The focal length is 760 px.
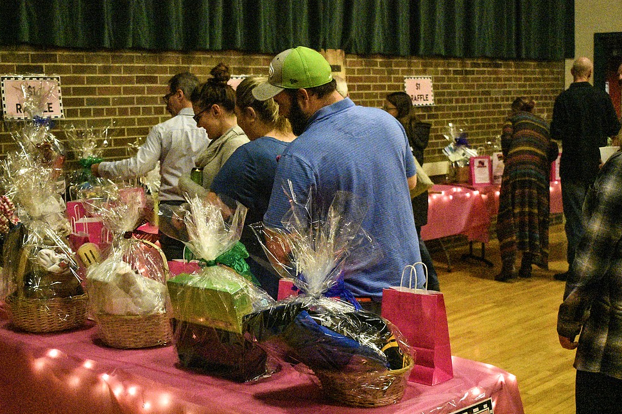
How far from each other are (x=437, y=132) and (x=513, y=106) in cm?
114

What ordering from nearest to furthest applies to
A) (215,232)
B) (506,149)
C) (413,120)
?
(215,232), (413,120), (506,149)

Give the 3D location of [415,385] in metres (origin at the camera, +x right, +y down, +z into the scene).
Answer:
(0.24, 0.42, 1.79)

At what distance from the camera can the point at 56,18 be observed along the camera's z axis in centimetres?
479

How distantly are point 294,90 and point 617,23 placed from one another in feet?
25.6

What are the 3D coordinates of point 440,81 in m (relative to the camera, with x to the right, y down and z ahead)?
(1.30, -1.27, 7.66)

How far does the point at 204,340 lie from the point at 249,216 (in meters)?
0.83

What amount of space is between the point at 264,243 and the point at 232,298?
0.27 m

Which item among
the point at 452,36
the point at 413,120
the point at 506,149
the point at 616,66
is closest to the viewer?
the point at 413,120

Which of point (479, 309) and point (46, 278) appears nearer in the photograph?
point (46, 278)

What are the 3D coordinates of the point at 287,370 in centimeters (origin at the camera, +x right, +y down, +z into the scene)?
(-6, 41, 192)

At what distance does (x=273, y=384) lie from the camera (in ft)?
6.02

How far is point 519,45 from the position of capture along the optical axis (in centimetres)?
852

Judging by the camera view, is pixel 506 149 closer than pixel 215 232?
No

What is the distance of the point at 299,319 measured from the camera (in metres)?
1.63

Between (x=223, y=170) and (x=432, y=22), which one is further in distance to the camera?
(x=432, y=22)

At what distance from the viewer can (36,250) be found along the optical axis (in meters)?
2.40

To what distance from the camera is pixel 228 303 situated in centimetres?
181

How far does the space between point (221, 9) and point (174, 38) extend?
48cm

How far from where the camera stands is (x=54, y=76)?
487 cm

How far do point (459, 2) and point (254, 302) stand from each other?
6.41 m

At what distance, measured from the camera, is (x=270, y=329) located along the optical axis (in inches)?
65.8

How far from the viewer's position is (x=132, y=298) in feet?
6.92
